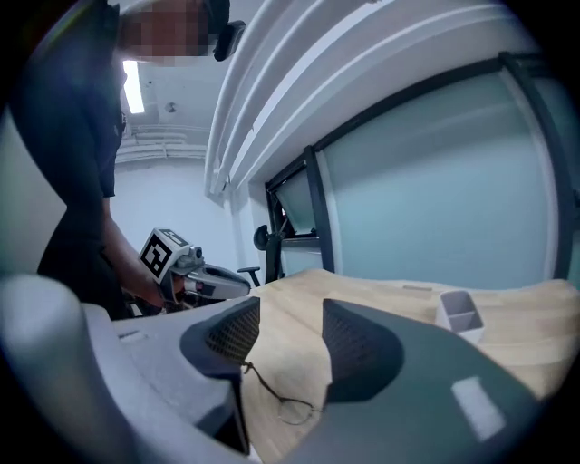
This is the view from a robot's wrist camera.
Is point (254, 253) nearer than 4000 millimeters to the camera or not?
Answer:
Yes.
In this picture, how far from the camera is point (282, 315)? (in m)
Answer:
Its depth is about 0.464 meters.
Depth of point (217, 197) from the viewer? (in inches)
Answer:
It's about 100.2 inches away.
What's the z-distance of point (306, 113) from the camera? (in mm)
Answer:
It's about 810 millimeters away.
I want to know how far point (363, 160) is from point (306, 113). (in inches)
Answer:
21.7 inches or so.
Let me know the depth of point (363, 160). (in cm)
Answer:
About 90.9 centimeters.
